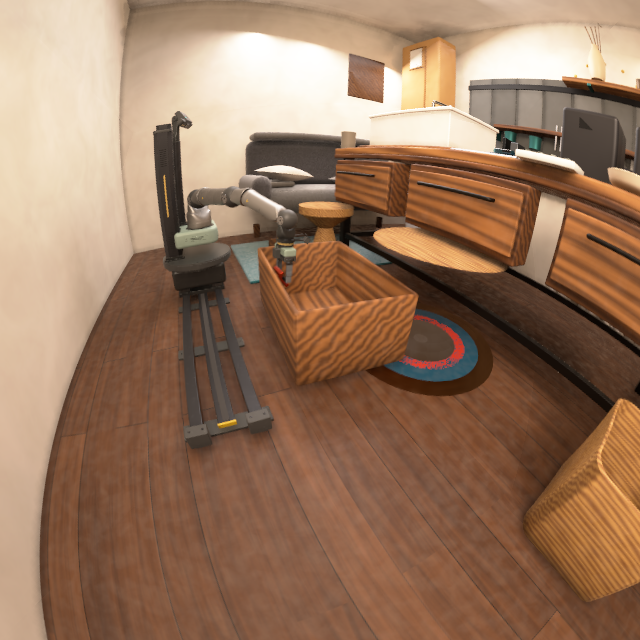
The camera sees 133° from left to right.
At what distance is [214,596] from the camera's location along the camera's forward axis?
352mm

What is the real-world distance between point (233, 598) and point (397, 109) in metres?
4.120

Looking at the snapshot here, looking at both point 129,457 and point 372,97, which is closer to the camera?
point 129,457

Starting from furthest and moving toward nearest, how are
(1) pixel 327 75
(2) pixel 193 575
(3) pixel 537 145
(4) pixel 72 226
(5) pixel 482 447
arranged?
(1) pixel 327 75 > (3) pixel 537 145 > (4) pixel 72 226 > (5) pixel 482 447 > (2) pixel 193 575

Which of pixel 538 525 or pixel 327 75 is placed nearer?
pixel 538 525

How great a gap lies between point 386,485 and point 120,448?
81.0cm

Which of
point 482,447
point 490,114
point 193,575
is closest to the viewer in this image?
point 193,575

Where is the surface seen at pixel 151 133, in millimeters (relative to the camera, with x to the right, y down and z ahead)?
(-1572, -1740, 1822)

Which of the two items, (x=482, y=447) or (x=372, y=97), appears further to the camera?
(x=372, y=97)

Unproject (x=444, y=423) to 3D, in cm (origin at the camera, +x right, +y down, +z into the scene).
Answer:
(41.4, 34.4, 81.0)

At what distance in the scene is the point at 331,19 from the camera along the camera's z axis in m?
1.740

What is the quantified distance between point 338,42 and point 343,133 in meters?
1.859

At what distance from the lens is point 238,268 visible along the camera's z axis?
75.01 inches

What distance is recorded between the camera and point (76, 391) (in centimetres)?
80.3

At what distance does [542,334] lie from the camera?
4.198 ft

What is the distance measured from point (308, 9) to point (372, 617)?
4.169 m

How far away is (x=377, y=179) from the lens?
130.1cm

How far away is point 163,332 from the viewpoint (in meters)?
1.198

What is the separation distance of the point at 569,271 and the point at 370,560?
93.4cm

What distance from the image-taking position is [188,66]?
1.596 m

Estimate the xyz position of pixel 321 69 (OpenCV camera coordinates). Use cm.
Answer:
(1.6, -267.6, 209.3)

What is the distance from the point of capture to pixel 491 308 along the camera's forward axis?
152.4 cm

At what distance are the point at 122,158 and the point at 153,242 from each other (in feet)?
3.076
